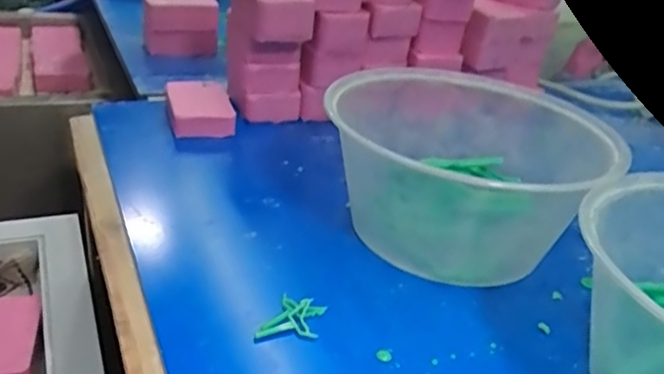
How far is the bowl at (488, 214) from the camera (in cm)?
36.9
